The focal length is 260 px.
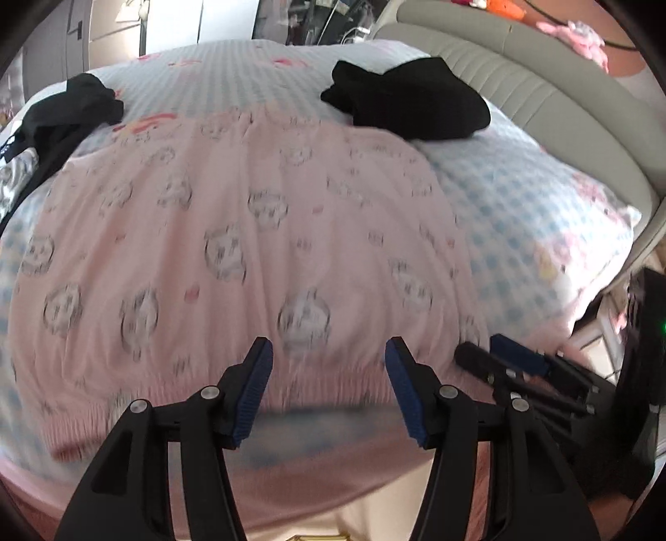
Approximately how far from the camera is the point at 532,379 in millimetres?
142

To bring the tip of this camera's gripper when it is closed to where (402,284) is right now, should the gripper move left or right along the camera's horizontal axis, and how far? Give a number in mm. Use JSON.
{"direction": "right", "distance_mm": 54}

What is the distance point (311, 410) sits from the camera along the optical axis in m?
0.124

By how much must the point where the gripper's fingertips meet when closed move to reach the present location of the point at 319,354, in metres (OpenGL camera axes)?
(-0.004, -0.009, -0.009)

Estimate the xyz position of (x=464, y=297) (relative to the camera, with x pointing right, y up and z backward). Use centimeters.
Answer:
(11.4, -1.7, -19.4)

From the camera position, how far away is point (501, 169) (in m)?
0.328

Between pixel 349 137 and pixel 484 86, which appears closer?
pixel 349 137

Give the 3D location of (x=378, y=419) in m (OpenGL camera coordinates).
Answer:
(0.029, -0.080, -0.128)

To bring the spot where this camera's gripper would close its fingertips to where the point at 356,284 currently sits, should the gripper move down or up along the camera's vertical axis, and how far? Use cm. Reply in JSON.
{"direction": "up", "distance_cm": 3.0}

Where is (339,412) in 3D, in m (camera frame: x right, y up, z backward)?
(0.006, -0.073, -0.127)

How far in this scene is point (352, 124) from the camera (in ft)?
1.193

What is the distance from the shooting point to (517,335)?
18.7cm

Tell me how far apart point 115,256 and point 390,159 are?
32.5 centimetres

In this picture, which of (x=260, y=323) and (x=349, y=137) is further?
(x=349, y=137)

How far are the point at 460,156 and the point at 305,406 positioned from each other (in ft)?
1.402

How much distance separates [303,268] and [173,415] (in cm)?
12.1

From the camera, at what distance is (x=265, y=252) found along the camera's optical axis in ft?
0.551

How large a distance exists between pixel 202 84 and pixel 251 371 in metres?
0.593

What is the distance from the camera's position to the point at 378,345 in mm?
153

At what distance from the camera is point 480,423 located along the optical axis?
0.062 meters

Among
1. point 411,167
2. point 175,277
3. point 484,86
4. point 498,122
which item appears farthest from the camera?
point 484,86

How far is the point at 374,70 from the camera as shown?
0.541 metres

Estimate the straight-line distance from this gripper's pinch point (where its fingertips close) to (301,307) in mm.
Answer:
32

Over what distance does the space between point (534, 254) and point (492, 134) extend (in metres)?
0.350

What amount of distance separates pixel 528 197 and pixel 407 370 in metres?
0.376

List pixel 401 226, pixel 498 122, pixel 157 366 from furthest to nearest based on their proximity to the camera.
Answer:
1. pixel 498 122
2. pixel 401 226
3. pixel 157 366

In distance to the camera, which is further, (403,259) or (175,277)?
(403,259)
